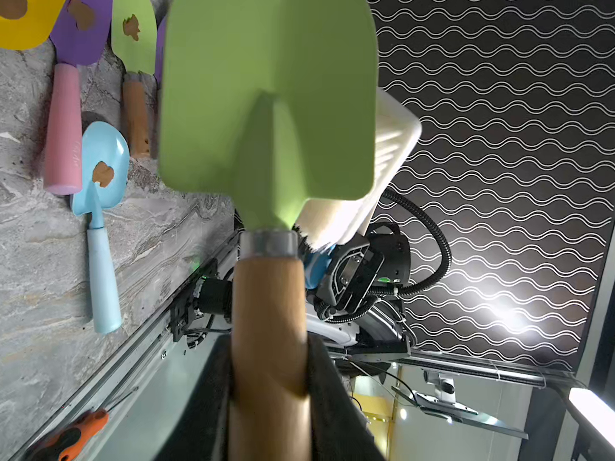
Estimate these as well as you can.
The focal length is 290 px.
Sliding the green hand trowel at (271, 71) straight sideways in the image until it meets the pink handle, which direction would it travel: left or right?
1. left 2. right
1
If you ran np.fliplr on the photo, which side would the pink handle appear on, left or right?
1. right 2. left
1
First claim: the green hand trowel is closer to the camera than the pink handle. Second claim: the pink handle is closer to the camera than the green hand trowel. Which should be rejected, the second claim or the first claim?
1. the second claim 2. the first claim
1
